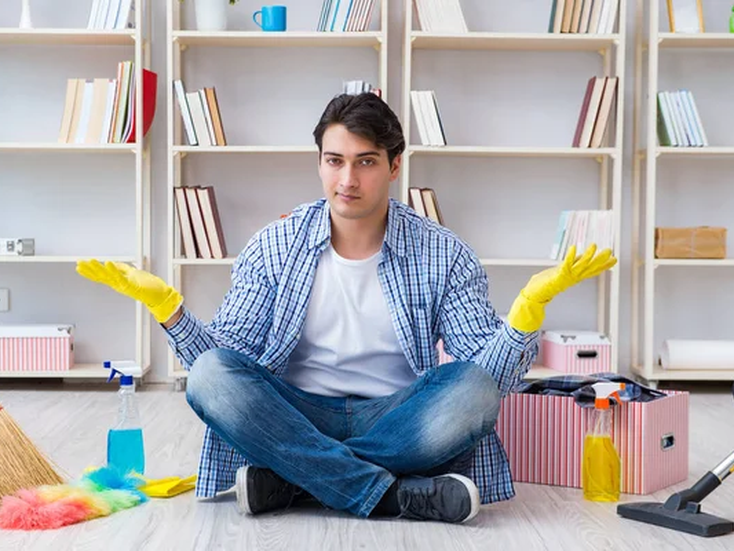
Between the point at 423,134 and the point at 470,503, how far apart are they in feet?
6.94

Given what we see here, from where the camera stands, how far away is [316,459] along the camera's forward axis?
2.09 m

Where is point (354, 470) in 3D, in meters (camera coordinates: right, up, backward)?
(-0.02, -0.37, -2.10)

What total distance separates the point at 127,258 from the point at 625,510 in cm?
232

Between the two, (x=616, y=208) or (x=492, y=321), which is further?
(x=616, y=208)

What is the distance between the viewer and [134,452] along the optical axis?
2.47 m

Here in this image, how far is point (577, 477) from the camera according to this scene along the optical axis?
2.48 m

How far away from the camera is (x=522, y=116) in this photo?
4.29 metres

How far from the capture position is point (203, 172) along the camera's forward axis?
4.27m

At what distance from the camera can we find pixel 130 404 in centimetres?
240

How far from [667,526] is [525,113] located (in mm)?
2453

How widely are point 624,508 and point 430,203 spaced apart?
198 centimetres

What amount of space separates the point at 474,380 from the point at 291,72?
2.40 m

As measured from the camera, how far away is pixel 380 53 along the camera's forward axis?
407 cm

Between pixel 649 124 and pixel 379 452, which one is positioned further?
pixel 649 124

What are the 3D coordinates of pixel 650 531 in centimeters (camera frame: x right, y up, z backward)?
(54, -49, -208)

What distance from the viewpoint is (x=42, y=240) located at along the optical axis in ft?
14.0

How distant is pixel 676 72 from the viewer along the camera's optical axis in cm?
430

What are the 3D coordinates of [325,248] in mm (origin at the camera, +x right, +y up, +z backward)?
(-88, 57, -2331)

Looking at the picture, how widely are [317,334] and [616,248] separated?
2.04 meters

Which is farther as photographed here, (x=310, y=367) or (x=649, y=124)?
(x=649, y=124)
